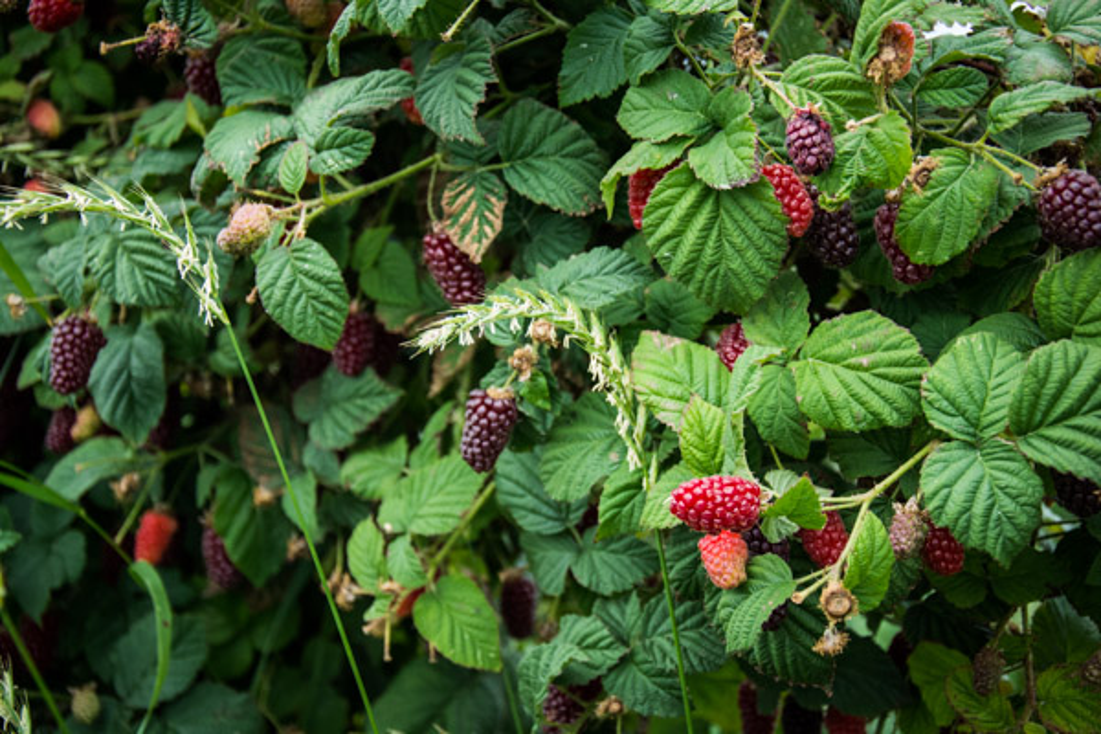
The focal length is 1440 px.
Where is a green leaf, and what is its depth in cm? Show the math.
Position in the image: (716, 237)
Edge pixels: (652, 195), (773, 276)
Apparent span = √((773 - 652)² + (276 - 195)²) = 146 px
True span ≈ 5.7 cm
Depth = focal length × true span / apparent span = 1440 × 5.7 / 146 = 56.2 cm
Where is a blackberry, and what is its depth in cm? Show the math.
Position in the image: (487, 426)
Edge pixels: (476, 470), (498, 389)
Apparent span = √((498 - 476)² + (470 - 389)²) = 84 px
True span ≈ 3.4 cm
Depth = focal length × true span / apparent span = 1440 × 3.4 / 84 = 58.3 cm
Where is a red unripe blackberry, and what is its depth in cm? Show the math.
Position in the image: (718, 503)
Edge pixels: (670, 503), (760, 503)
Apparent span = 760 - 670 = 90 px
True span ≈ 3.2 cm
Depth = focal length × true span / apparent span = 1440 × 3.2 / 90 = 51.2 cm
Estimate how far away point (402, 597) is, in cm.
68.0
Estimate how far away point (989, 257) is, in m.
0.574
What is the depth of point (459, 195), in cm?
64.9
